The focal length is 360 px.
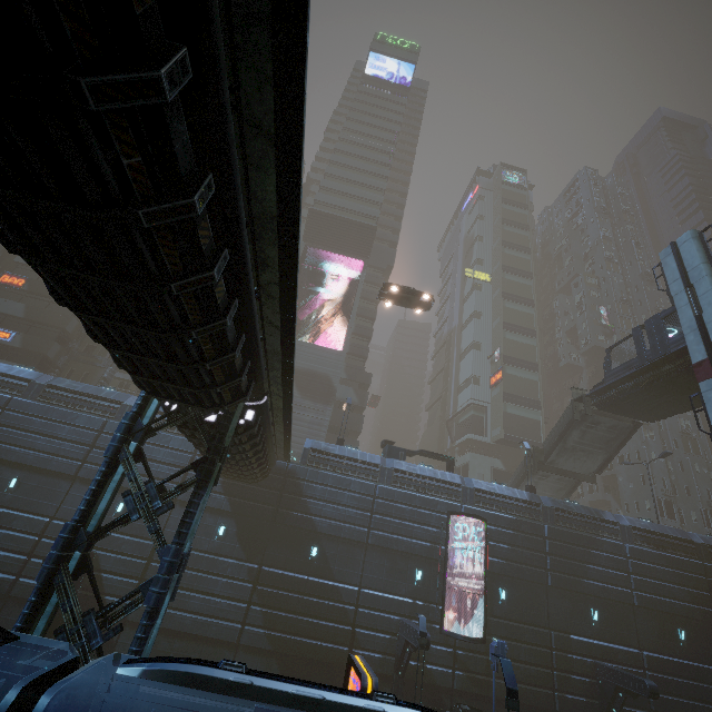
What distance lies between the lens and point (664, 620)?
2319cm

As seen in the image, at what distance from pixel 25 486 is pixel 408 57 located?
8083 cm

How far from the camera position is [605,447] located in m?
29.0

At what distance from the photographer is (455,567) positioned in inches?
886

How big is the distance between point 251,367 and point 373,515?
55.1 feet

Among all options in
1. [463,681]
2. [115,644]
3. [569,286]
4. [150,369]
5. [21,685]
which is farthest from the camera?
[569,286]

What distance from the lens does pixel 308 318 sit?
64.6 meters

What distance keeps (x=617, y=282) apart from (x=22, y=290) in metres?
81.2

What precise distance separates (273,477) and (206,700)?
35.4 feet

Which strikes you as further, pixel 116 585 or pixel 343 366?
pixel 343 366

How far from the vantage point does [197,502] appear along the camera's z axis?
979cm

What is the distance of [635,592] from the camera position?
2350 centimetres

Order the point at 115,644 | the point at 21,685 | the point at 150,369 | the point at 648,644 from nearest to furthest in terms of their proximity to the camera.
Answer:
the point at 21,685 → the point at 150,369 → the point at 115,644 → the point at 648,644

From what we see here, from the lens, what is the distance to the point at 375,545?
22.2 meters

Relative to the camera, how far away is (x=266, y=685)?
20.0ft

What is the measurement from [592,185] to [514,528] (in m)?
74.5

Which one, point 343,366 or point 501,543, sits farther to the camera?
point 343,366

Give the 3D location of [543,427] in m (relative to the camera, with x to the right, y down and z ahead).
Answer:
(24.75, 9.47, 47.00)

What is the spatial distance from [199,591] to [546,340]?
6676cm

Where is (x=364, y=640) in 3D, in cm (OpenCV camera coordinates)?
(47, 1584, 1984)

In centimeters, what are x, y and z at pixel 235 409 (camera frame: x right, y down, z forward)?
(-362, 162, 1068)

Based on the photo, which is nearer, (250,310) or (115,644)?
(250,310)

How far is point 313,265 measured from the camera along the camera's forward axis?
66.7 metres
